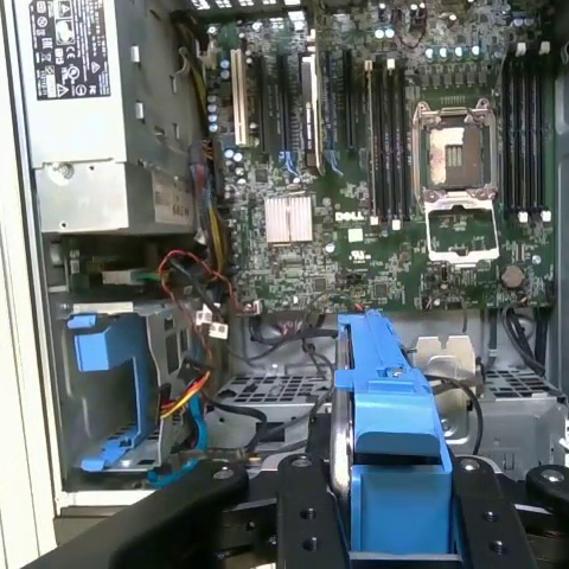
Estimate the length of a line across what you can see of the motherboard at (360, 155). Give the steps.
True span ≈ 31.7 cm
Edge pixels: (215, 158), (553, 153)
Apparent span = √((553 - 215)² + (158 - 153)²) = 338 px
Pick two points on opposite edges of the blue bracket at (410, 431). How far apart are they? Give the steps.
True span ≈ 1.9 cm
Edge pixels: (355, 437), (441, 428)
Apparent span = √((441 - 355)² + (437 - 428)²) = 86 px
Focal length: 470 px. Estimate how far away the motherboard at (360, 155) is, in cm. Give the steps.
Depth = focal length · true span / apparent span = 470 · 31.7 / 338 = 44.1 cm
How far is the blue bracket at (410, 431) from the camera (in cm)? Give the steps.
Depth = focal length · true span / apparent span = 470 · 1.9 / 86 = 10.4 cm
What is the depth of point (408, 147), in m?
0.437
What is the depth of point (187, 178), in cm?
41.3
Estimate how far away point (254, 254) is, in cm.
45.8
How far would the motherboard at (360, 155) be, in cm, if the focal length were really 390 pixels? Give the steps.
Depth = focal length · true span / apparent span = 390 · 31.7 / 338 = 36.6 cm
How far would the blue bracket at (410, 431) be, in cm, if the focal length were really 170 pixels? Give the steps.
Depth = focal length · true span / apparent span = 170 · 1.9 / 86 = 3.8 cm
